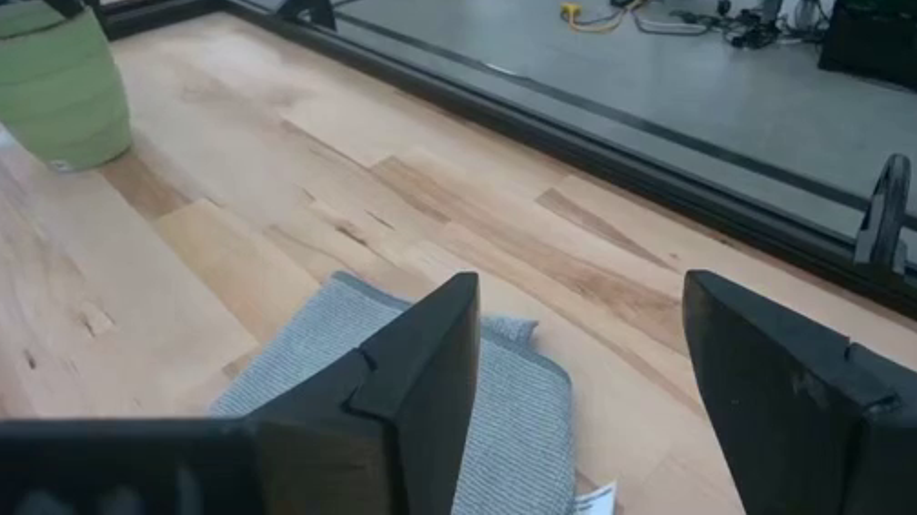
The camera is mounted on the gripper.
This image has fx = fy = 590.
What's the along-axis gap between the gripper tips and the grey cloth at 521,421 in centimeters? Approximately 9.7 centimetres.
gripper has to go left to reach the grey cloth at 521,421? Yep.
Up or down relative to the camera picture to get the arm pointing at the grey cloth at 521,421? Down.
